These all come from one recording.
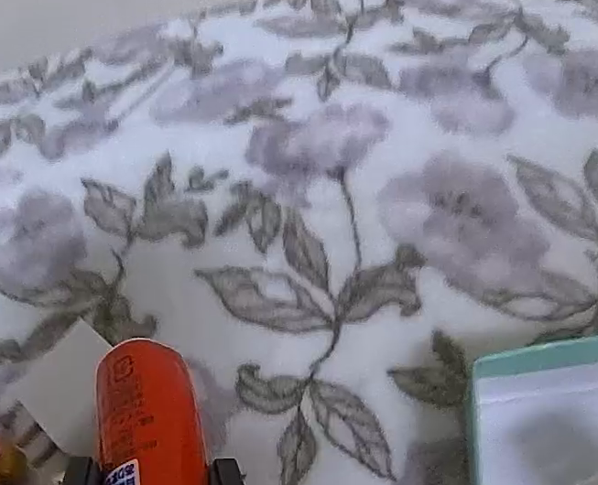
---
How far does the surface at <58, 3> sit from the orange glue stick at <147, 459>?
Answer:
roughly 37.2 cm
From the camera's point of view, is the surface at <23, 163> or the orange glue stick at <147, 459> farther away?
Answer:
It would be the surface at <23, 163>.
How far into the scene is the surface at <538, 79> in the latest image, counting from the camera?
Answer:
Close to 27.6 cm.
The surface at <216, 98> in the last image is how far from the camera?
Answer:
The camera is 30.8 cm from the surface at <216, 98> in the last image.
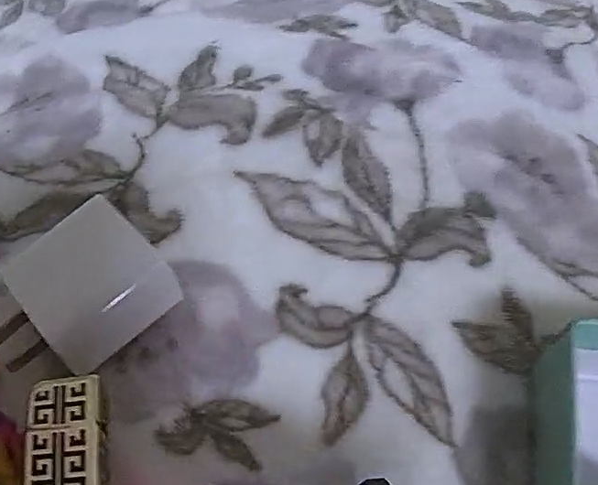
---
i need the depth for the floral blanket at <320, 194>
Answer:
Approximately 20.3 cm.
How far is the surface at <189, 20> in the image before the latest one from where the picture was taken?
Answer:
Looks like 36.6 cm.
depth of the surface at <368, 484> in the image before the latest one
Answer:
I'd say 17.9 cm.
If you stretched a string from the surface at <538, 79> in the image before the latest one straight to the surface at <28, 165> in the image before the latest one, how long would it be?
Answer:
~29.7 cm
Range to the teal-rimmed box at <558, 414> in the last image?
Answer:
Somewhere near 13.9 cm.
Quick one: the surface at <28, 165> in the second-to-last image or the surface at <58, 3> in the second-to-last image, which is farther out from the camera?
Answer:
My answer is the surface at <58, 3> in the second-to-last image.
